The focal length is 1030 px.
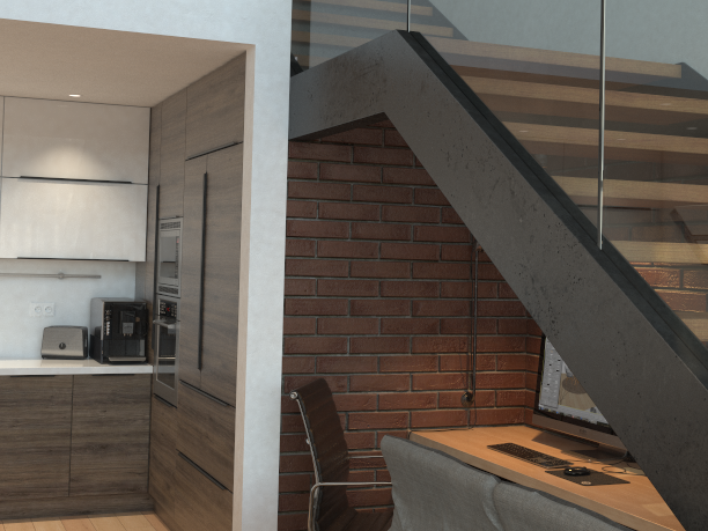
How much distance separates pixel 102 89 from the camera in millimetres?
5564

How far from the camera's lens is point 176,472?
17.6 feet

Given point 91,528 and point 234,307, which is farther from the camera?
point 91,528

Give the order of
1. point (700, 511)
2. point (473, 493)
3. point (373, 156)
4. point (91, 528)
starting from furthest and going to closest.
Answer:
point (91, 528), point (373, 156), point (473, 493), point (700, 511)

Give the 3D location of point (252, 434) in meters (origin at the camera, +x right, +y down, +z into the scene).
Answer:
(-0.43, 0.71, 4.32)

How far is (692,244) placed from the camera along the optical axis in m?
2.16

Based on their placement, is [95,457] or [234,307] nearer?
[234,307]

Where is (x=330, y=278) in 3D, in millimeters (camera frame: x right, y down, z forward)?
(-104, 54, 4455)

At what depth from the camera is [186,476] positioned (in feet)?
16.9

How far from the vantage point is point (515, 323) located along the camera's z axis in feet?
15.8

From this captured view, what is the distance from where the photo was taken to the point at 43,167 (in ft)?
19.5

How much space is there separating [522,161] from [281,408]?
78.3 inches

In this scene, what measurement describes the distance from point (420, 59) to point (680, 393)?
1.50m

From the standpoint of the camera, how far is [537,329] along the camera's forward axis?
4.76m

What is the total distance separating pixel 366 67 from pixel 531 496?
178cm

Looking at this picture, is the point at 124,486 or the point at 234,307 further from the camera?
the point at 124,486

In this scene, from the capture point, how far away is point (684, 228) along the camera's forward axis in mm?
2189

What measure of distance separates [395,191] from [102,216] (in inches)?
90.0

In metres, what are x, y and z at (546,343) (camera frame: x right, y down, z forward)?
(0.81, 0.33, 4.41)

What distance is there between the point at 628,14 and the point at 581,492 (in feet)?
5.72

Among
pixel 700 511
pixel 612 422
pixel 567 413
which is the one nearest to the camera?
pixel 700 511

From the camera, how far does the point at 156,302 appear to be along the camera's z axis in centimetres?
591

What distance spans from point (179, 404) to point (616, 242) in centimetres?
339
